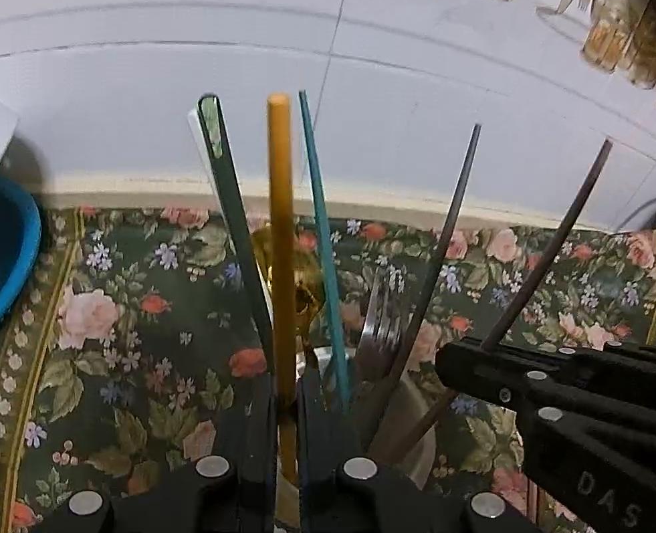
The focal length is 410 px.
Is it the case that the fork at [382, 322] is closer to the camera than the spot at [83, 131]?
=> yep
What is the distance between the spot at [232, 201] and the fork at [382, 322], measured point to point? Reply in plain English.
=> From the spot at [232, 201] to the fork at [382, 322] it is 9.9 centimetres.
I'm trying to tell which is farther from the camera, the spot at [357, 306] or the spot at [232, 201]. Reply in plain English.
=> Between the spot at [357, 306] and the spot at [232, 201], the more distant from the lens is the spot at [357, 306].
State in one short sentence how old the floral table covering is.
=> I can't tell the age of the floral table covering from a photo.
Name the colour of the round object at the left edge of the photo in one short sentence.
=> The round object at the left edge is blue.
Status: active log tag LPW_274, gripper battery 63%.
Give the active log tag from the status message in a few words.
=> Log tag LPW_274
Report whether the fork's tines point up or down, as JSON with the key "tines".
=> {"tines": "up"}
